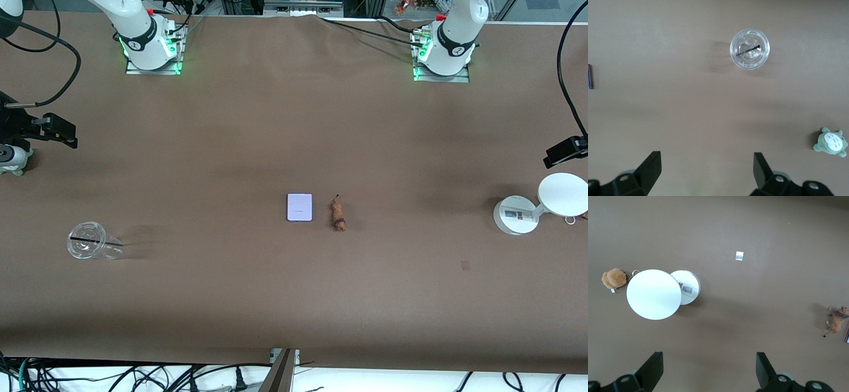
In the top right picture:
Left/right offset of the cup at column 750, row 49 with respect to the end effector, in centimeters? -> right: 8.8 centimeters
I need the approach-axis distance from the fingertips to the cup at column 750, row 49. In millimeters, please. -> 240 millimeters
